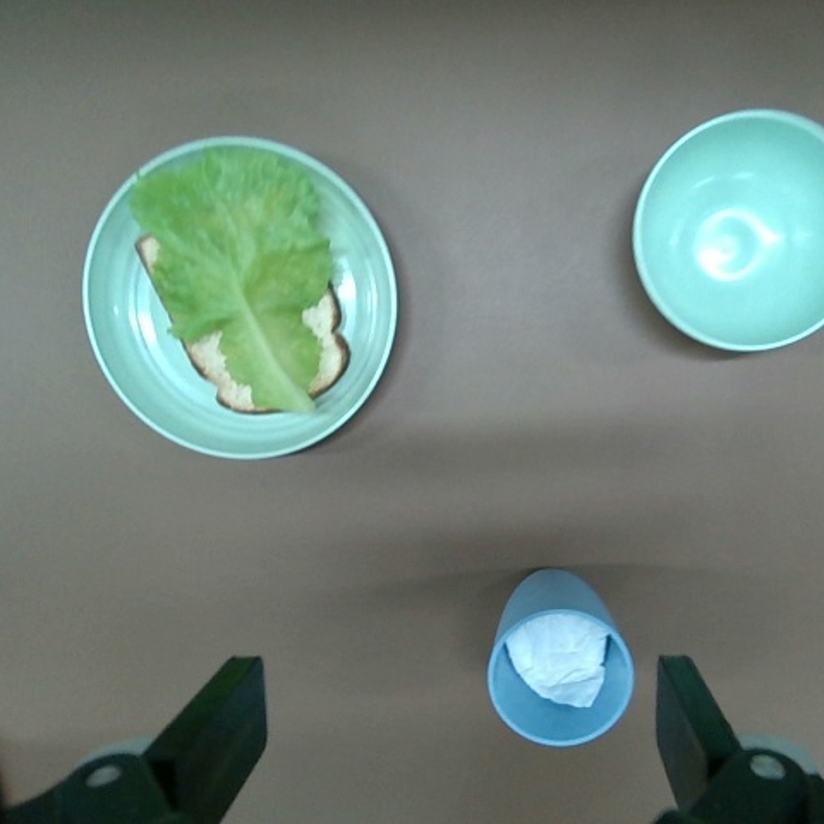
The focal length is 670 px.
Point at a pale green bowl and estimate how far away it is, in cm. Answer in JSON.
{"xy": [752, 224], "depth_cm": 42.1}
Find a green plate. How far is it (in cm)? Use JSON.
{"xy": [150, 373], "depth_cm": 43.9}
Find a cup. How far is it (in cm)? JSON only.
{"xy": [539, 720], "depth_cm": 38.4}
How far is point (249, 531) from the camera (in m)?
0.462
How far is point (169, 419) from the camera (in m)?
0.436
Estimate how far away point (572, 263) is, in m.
0.437
